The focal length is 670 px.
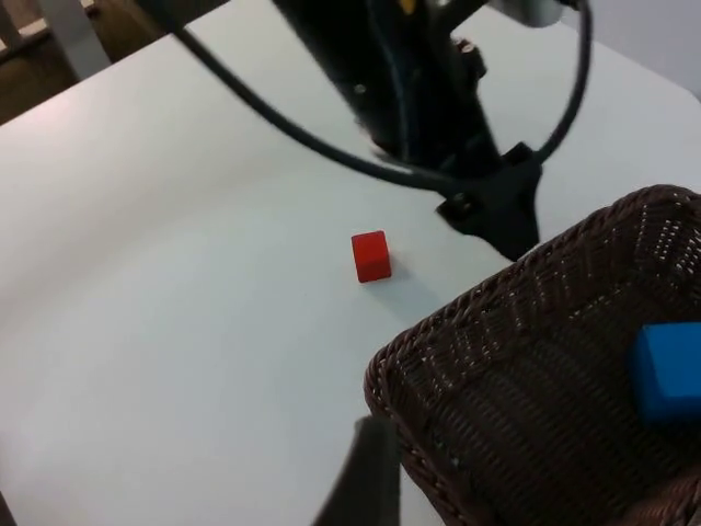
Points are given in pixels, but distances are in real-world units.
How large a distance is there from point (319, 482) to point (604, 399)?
209mm

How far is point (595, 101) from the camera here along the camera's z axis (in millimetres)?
653

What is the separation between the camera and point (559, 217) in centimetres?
58.0

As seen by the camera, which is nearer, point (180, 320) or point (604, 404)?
point (604, 404)

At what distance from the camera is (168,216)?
0.637 m

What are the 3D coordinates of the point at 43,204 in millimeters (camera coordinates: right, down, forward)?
(-302, -77, 666)

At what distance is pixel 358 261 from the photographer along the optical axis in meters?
0.542

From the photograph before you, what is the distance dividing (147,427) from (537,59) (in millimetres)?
523

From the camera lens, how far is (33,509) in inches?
19.26

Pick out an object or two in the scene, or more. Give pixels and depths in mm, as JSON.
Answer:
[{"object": "blue cube", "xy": [666, 374], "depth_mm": 422}, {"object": "small red cube", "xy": [371, 255], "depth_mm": 542}, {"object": "basket", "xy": [493, 363], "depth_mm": 495}]

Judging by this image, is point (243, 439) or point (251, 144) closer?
point (243, 439)

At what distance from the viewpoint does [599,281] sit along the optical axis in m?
0.513

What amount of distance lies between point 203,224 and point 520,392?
0.326 meters

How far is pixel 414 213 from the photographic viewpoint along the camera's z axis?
60.3cm

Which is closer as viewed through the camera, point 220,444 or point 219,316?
point 220,444

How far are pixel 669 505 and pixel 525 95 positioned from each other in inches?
16.71

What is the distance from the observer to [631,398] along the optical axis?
18.50 inches

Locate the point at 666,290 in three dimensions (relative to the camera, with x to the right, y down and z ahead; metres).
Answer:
(0.241, 0.006, 0.513)
